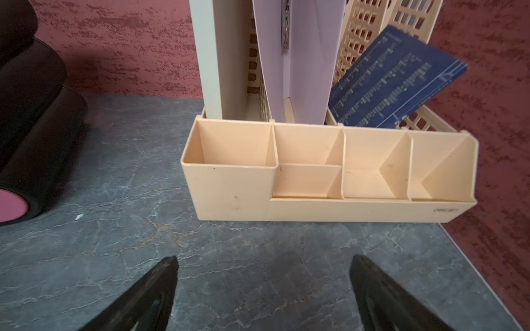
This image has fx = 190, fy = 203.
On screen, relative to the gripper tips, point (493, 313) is lower.
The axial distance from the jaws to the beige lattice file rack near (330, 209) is 0.105 m.
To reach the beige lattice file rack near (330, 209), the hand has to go right.
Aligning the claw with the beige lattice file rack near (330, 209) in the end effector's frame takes 0.077 m to the right and 0.051 m down.
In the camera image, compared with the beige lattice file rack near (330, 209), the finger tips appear lower.
